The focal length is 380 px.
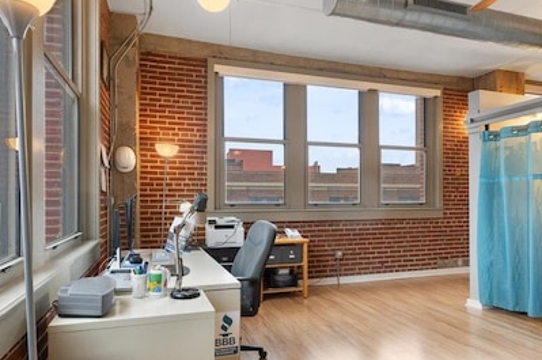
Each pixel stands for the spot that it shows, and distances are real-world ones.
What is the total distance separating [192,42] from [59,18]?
2349 mm

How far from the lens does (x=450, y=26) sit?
130 inches

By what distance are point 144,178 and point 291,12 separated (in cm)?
245

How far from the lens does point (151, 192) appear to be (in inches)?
176

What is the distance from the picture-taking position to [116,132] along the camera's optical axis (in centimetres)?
387

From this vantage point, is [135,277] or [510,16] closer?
[135,277]

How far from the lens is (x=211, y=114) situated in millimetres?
4709

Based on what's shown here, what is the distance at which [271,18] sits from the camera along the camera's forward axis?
403 cm

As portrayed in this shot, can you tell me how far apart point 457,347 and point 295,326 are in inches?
54.0

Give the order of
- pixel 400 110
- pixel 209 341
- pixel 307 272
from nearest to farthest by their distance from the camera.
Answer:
pixel 209 341 < pixel 307 272 < pixel 400 110

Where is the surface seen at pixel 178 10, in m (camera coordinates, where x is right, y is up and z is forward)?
(-0.93, 1.71, 3.92)

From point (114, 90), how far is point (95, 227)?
1.53 m

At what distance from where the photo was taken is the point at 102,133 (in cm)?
329

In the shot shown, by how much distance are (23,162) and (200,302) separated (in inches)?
42.2

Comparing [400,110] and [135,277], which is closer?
[135,277]

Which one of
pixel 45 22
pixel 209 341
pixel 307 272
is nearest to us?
pixel 209 341

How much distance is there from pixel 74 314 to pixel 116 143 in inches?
105

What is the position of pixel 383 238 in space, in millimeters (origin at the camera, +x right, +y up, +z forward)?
(1662, -870, 5484)

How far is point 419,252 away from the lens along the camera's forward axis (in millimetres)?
5660

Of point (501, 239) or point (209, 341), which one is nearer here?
point (209, 341)

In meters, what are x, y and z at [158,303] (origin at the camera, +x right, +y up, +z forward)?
(-0.51, -0.56, 1.69)

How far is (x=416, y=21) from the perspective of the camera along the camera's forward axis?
10.4 feet

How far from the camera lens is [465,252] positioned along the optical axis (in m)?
5.90
